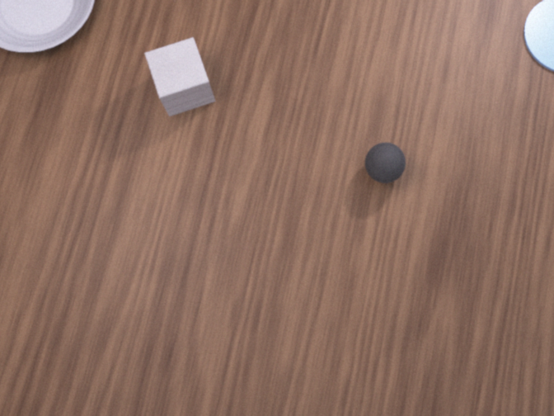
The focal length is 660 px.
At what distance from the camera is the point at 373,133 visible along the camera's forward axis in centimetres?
72.0

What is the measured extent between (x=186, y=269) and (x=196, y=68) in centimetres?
20.9

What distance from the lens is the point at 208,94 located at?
2.342 ft

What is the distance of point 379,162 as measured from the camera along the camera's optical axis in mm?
670

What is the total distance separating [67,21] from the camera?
0.760 meters

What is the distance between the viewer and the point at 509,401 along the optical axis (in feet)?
2.129

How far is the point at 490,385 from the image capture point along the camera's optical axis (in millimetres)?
653

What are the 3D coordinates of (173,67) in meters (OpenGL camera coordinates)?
(-0.107, 0.145, -0.690)

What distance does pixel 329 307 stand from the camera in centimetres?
67.8

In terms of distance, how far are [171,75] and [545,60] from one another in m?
0.413

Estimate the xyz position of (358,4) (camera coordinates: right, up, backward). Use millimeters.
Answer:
(94, 234, -757)

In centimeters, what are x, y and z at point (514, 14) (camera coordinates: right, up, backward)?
(27.2, 22.2, -74.6)

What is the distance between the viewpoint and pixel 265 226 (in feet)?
2.300

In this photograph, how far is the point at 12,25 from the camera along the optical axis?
76.4cm

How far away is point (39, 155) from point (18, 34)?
0.144 meters
